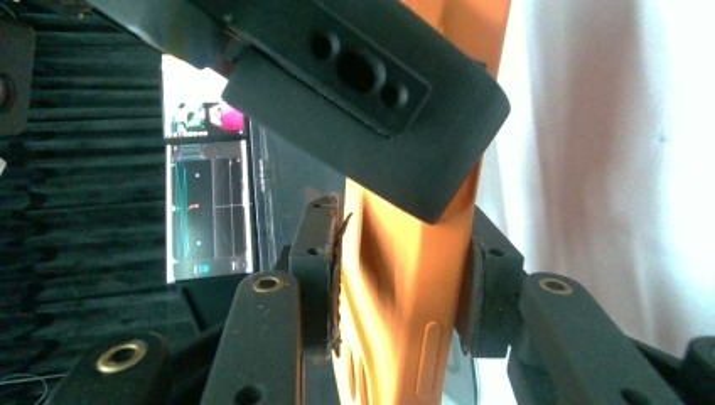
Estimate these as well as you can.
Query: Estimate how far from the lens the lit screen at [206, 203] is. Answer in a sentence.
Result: From the lens, the lit screen at [206, 203] is about 140.6 centimetres away.
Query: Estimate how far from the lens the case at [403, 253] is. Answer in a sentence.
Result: The estimated depth of the case at [403, 253] from the camera is 6.7 centimetres.
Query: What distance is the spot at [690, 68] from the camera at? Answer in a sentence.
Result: The spot at [690, 68] lies at roughly 8.3 centimetres from the camera.
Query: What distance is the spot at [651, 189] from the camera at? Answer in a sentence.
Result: In this image, the depth of the spot at [651, 189] is roughly 9.4 centimetres.
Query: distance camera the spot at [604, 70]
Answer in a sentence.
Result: The estimated depth of the spot at [604, 70] from the camera is 10.4 centimetres.
